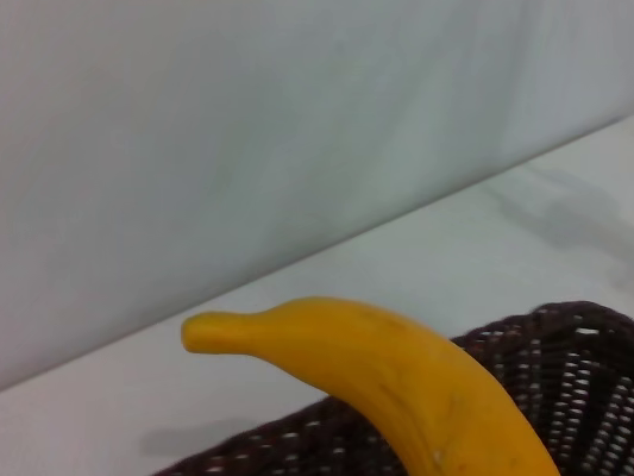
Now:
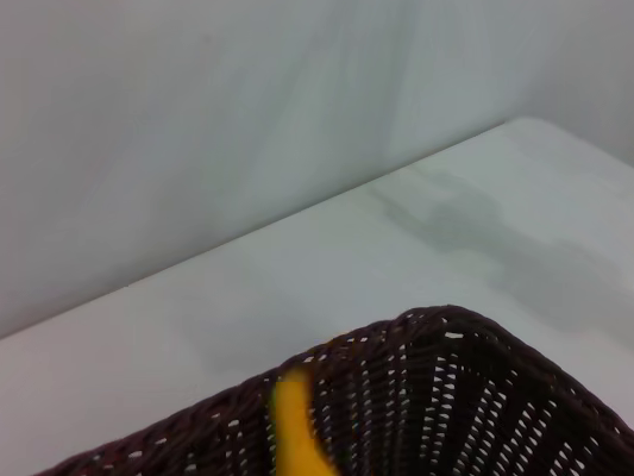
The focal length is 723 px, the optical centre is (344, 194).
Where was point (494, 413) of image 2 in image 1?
[628, 409]
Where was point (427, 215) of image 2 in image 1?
[543, 214]
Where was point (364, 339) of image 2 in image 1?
[499, 333]
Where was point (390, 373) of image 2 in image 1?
[524, 367]
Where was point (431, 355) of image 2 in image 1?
[562, 350]
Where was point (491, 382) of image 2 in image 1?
[627, 378]
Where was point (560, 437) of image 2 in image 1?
out of view
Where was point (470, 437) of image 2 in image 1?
[602, 432]
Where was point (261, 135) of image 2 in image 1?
[382, 136]
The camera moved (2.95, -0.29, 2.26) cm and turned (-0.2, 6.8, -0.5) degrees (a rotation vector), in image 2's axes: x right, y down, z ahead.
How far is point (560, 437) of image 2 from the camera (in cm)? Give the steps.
In image 1: out of view, so can't triangulate
Estimated depth ≈ 44.4 cm
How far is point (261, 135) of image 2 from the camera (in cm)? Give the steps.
In image 1: (382, 136)
Lens distortion: small
Without the rotation = (382, 136) rotated by (0.2, -6.8, 0.5) degrees = (297, 133)
Shift in x = 297 - 261 = 36 px
Pixels from centre = 297 - 344 = -47 px
Depth = (focal length · move right - pixels from centre · move ahead) / shift = (723 · 2.95 - (-47) · 2.26) / 36 = (2132.85 - (-106.22)) / 36 = 2239.07 / 36 = 62.2 cm
